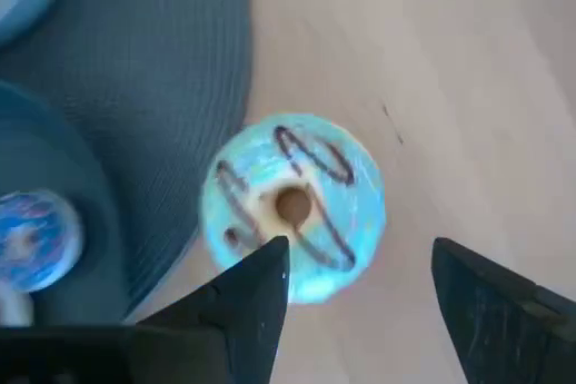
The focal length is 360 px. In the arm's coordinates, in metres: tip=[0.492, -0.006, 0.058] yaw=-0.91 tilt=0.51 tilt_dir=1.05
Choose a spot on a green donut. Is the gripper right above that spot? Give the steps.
Green donut: pixel (293, 213)
Going straight down, the gripper lands at: (381, 253)
Offset right in the image ≈ -0.032 m
Offset up in the image ≈ 0.017 m
Image right, in the arm's axes = (cos(yaw), sin(yaw)) = (cos(-0.91), sin(-0.91)) = (0.614, -0.790)
Image up, in the arm's axes = (-sin(yaw), cos(yaw)) = (0.790, 0.614)
Move = offset right * image right + offset up * image up = -0.032 * (0.614, -0.790) + 0.017 * (0.790, 0.614) = (-0.006, 0.036) m
Target = tip + move = (0.492, -0.006) + (-0.006, 0.036) = (0.486, 0.030) m
Length of the move = sqrt((-0.006)^2 + 0.036^2) = 0.036 m
Lined up (within 0.02 m)? 0.036 >= 0.02, so no
